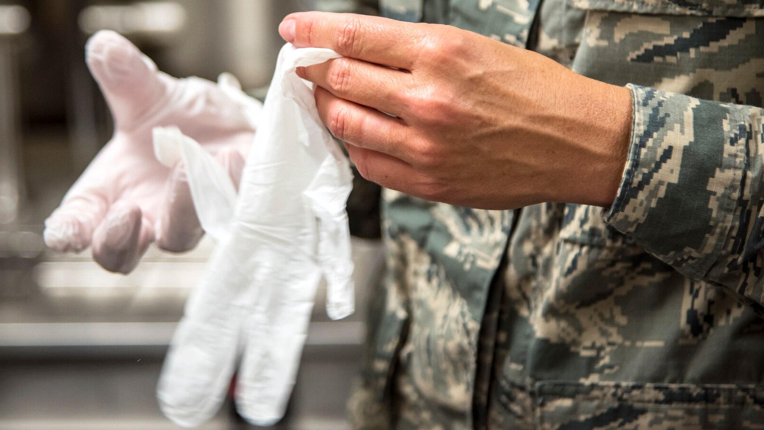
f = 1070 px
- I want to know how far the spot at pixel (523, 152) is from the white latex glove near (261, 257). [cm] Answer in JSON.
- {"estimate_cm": 15.8}
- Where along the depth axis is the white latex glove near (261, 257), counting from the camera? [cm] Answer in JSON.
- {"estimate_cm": 57.0}
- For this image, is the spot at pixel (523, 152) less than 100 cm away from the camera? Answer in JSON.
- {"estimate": true}
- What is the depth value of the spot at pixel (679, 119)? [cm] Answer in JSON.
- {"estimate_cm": 49.3}
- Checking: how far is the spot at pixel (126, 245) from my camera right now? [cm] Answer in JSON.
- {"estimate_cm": 56.5}
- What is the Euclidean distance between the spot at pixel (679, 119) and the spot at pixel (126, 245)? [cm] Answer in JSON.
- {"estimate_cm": 28.6}
